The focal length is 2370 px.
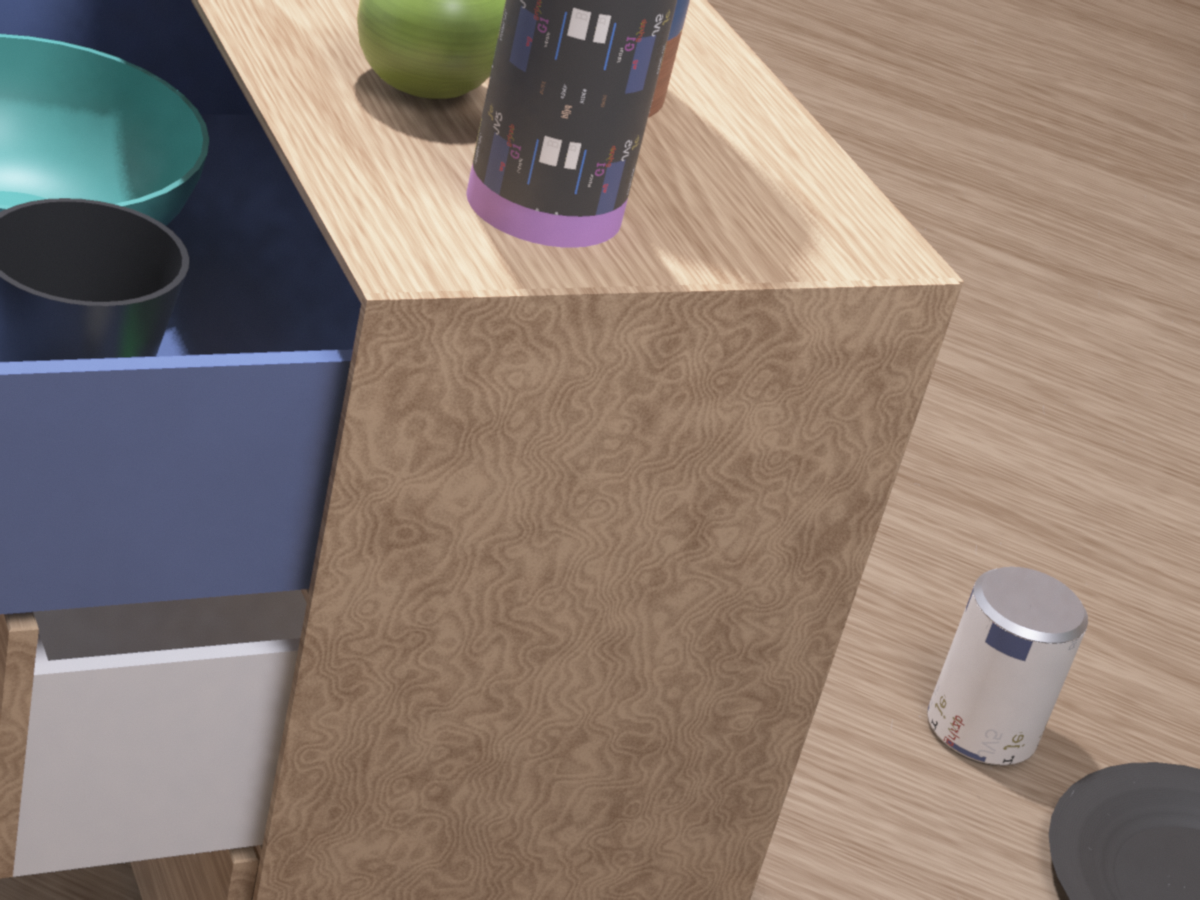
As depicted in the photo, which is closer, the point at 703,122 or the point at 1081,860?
the point at 703,122

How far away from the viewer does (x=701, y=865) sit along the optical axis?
47.86 inches

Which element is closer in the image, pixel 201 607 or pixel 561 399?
pixel 561 399

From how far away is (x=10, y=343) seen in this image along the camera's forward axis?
1040 mm

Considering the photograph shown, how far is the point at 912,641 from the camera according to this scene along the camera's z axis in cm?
160.3

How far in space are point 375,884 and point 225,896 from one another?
71 millimetres

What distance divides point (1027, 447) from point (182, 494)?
102.2 centimetres

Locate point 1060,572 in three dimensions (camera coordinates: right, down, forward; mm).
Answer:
(333, 89, 1711)

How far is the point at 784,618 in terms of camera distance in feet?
3.697

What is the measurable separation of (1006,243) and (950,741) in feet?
2.427

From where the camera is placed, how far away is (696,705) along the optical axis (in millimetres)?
1140

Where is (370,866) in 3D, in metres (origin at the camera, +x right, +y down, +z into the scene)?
(-0.109, 0.197, 1.119)

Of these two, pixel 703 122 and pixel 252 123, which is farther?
pixel 252 123

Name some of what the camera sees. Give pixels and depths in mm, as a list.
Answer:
- can (1007, 665): 1463 mm

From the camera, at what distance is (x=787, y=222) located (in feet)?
3.458

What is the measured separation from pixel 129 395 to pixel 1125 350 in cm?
126.4

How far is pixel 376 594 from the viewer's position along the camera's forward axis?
1.017m

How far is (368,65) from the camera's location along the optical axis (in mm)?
1095
